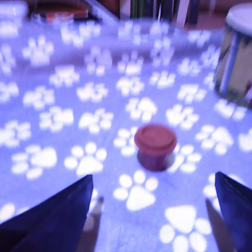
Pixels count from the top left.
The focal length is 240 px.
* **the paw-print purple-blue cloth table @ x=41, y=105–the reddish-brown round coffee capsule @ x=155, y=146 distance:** 14 centimetres
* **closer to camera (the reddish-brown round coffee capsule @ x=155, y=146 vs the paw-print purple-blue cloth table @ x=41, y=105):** the reddish-brown round coffee capsule
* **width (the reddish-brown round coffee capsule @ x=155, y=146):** 3 centimetres
